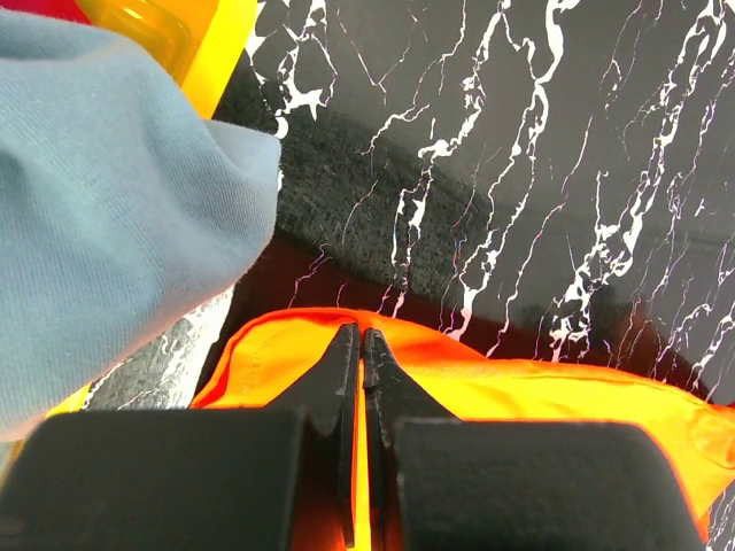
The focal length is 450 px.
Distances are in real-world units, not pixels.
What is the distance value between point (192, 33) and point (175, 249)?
0.459ft

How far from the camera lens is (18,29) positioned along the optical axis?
9.0 cm

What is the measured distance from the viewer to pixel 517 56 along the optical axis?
26.4 cm

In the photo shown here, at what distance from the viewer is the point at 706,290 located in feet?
1.36

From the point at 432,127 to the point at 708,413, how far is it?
0.42 m

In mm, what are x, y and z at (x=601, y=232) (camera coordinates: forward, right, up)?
(332, 173, 35)

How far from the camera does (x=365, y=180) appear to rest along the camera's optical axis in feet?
0.80

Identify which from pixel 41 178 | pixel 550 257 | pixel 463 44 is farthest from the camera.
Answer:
pixel 550 257

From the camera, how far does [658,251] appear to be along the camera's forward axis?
14.48 inches

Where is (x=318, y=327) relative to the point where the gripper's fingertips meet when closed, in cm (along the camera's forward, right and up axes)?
(10.4, -2.7, -0.8)

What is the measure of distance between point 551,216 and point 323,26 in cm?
19.1

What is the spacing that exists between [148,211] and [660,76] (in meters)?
0.37

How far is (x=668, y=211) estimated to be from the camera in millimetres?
361

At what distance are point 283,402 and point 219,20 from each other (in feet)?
0.41

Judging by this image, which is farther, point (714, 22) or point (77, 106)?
point (714, 22)

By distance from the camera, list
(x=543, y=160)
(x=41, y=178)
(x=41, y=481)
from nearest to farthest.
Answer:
(x=41, y=481) < (x=41, y=178) < (x=543, y=160)

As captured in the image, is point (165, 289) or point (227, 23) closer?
point (165, 289)

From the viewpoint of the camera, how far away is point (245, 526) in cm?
3.0

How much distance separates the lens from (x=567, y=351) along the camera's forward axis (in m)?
0.35

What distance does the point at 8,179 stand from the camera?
7.7cm

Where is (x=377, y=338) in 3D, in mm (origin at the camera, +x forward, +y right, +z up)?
(130, 2, -17)

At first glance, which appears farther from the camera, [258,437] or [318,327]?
[318,327]

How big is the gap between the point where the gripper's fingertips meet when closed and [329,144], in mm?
121

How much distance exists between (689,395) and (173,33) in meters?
0.52

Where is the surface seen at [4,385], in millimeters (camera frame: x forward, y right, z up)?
(74, -61, -18)

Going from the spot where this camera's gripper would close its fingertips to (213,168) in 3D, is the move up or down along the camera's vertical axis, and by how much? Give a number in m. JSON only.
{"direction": "up", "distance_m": 0.046}

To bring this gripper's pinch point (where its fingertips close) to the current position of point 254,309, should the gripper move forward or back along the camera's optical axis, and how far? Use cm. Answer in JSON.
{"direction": "forward", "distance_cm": 8.4}
